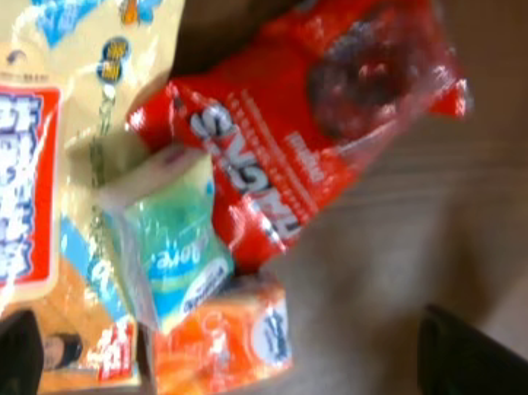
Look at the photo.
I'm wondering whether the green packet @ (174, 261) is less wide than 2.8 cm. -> No.
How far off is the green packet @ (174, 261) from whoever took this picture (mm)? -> 201 mm.
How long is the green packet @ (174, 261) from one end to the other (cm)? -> 7.1 cm.
